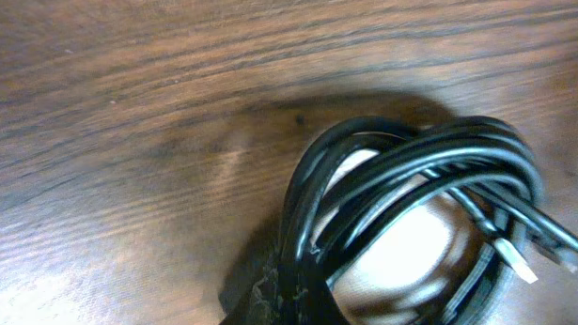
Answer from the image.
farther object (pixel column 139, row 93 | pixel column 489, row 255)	Pixel column 489, row 255
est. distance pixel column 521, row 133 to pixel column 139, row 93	17.3 centimetres
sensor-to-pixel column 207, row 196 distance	11.8 centimetres
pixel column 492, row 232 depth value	14.3 centimetres
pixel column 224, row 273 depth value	12.9 centimetres
